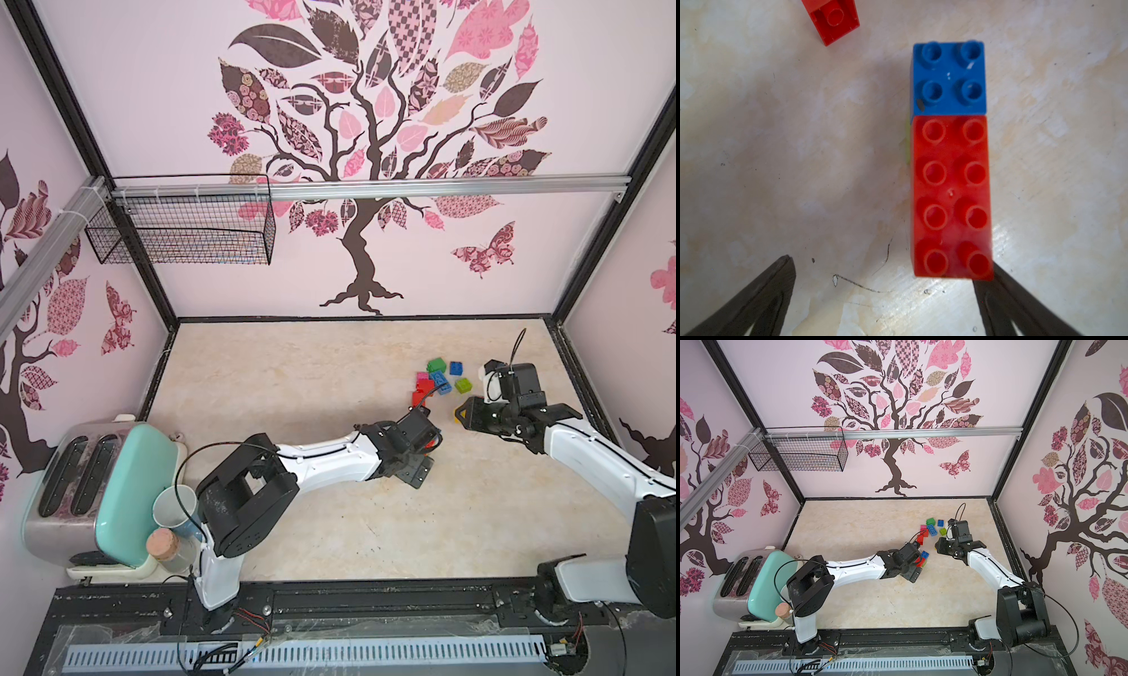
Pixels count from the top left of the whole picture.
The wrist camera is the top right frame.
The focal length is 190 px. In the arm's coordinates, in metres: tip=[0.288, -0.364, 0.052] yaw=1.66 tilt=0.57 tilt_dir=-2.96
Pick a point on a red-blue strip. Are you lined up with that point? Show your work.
Red-blue strip: pixel (951, 174)
Spot straight below the gripper: (883, 241)
Gap right in the image ≈ 0.030 m
Gap up in the image ≈ 0.044 m
Image right, in the arm's axes = (cos(yaw), sin(yaw)) = (cos(1.66), sin(1.66)) = (-0.089, 0.996)
Image up, in the arm's axes = (-sin(yaw), cos(yaw)) = (-0.996, -0.089)
Move = gap right × image right + gap up × image up = 0.030 × (-0.089, 0.996) + 0.044 × (-0.996, -0.089) = (-0.046, 0.026) m
New position = tip + move = (0.288, -0.364) + (-0.046, 0.026) = (0.242, -0.338) m
Distance to move = √((-0.046)² + 0.026²) = 0.053 m
Lined up (within 0.02 m)? 0.053 ≥ 0.02, so no
